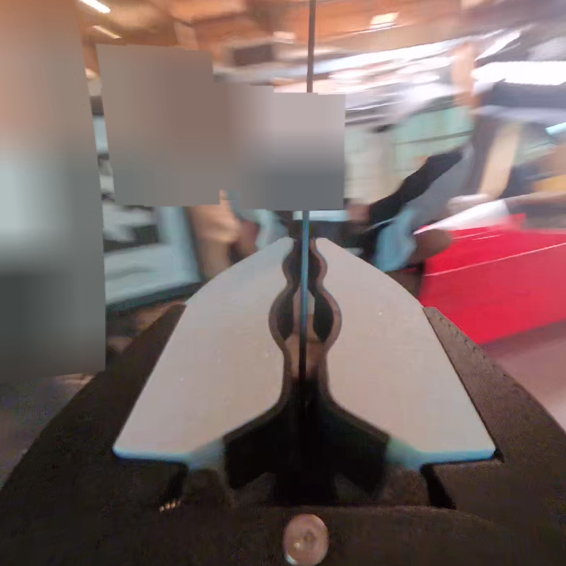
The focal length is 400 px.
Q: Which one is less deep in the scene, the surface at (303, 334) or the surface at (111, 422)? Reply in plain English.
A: Should be the surface at (111, 422).
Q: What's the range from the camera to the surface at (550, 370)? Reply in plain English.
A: Depth: 38.6 cm.
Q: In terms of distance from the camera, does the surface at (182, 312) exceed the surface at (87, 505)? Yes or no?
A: Yes
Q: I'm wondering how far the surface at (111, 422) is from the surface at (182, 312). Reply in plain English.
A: It comes to 3.0 cm.
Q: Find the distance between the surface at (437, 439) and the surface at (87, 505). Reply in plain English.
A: Around 5.4 cm.
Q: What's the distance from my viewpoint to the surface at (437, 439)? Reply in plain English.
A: Around 6.6 cm.
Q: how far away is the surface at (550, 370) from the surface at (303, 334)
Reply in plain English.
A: That's roughly 37.0 cm.
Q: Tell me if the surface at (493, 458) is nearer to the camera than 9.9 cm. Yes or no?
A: Yes
